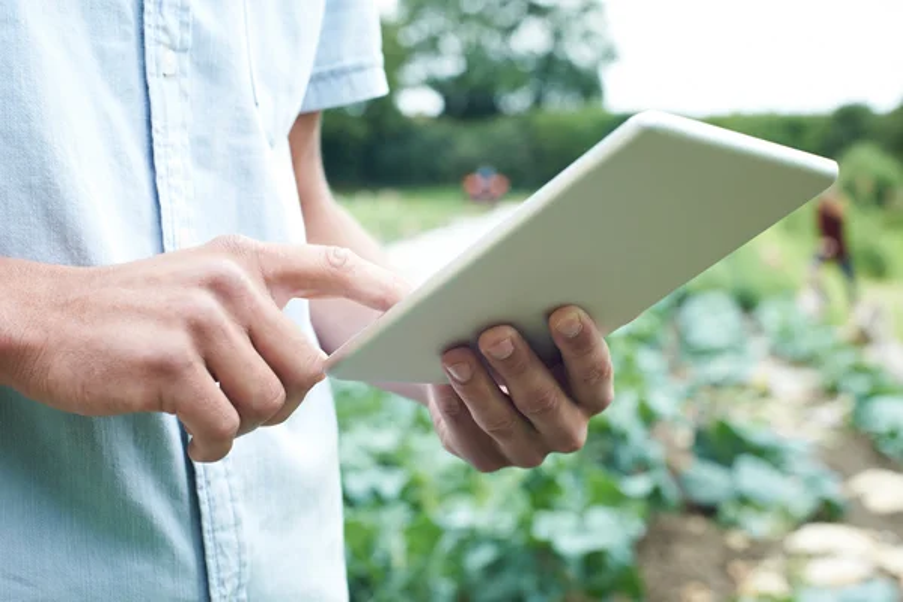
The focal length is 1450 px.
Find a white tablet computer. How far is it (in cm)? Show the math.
Location: (598, 243)
Endpoints: (327, 369), (833, 161)
Apparent size = √((833 - 327)² + (369 - 161)²) = 547 px
True size ≈ 21.5 cm
Depth = focal length · true size / apparent size = 1450 · 21.5 / 547 = 57.0 cm
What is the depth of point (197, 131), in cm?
62.5
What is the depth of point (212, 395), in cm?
55.0
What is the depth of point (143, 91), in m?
0.612
